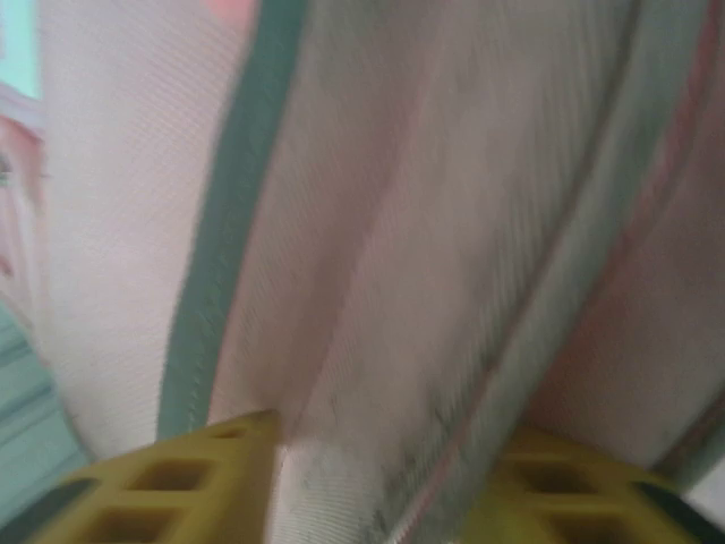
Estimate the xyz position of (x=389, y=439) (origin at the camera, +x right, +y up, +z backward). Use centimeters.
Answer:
(0.5, -3.1, -8.2)

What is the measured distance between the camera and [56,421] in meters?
0.651

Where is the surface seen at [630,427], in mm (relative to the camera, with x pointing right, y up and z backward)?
(41, -24, -67)

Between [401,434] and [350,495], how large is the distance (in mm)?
20

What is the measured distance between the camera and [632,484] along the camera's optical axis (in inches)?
2.46

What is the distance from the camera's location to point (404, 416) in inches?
3.16

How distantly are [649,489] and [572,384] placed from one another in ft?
0.054

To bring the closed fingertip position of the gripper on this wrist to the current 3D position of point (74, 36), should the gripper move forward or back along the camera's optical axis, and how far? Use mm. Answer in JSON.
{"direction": "forward", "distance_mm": 27}

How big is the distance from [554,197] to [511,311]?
0.61 inches

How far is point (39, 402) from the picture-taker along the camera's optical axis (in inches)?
25.14

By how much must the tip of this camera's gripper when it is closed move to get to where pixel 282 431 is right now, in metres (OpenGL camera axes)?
(-0.018, -0.002, -0.005)

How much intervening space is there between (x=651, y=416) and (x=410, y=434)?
0.122ft

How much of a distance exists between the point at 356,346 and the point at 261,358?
25 millimetres

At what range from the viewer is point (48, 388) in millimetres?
648

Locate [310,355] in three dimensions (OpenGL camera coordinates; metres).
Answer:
(-0.010, -0.017, -0.090)

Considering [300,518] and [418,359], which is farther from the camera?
[300,518]

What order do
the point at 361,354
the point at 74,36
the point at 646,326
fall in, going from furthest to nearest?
the point at 74,36
the point at 361,354
the point at 646,326

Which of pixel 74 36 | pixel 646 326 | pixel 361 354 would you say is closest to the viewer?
pixel 646 326

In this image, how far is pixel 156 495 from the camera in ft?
0.198

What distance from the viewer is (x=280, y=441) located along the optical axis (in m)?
0.097

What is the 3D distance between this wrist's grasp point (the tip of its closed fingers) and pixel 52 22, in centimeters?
13.7

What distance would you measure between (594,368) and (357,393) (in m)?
0.042

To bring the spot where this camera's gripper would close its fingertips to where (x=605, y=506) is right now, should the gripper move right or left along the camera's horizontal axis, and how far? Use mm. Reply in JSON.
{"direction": "right", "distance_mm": 32}

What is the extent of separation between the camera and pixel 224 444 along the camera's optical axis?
7.4 cm

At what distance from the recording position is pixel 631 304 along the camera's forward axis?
0.062m

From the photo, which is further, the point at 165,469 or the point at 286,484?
the point at 286,484

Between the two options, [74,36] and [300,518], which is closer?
[300,518]
